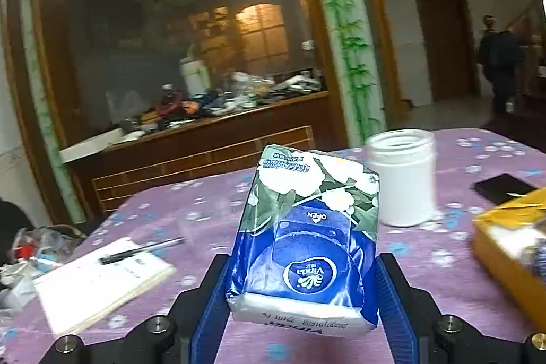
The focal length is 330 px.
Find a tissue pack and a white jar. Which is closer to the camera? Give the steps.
Tissue pack: pixel (300, 269), depth ≈ 10.8 cm
White jar: pixel (403, 157), depth ≈ 36.4 cm
Compare the depths: 10.8 < 36.4
Closer to the camera: tissue pack
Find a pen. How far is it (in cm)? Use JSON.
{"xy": [176, 241], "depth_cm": 47.3}
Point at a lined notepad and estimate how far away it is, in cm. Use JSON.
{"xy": [79, 293], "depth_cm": 34.8}
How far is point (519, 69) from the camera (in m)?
2.62
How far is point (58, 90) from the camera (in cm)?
116.3
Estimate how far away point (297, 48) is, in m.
1.28
